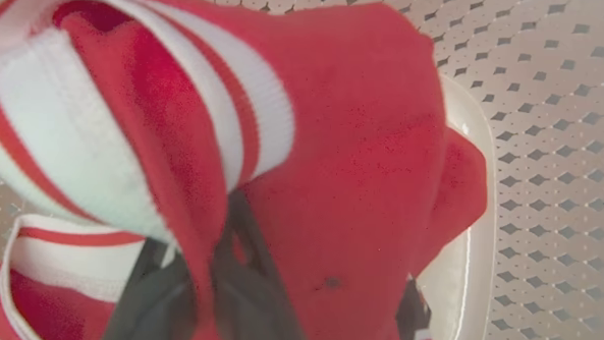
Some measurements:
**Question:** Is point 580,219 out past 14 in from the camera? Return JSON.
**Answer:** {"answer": false}

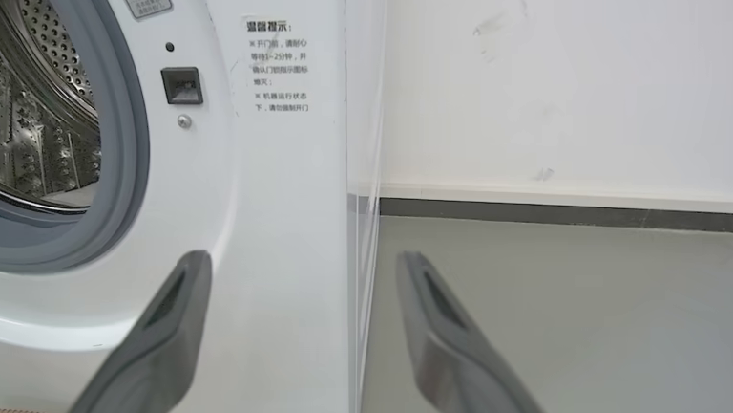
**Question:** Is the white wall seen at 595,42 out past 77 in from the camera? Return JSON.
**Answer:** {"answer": false}

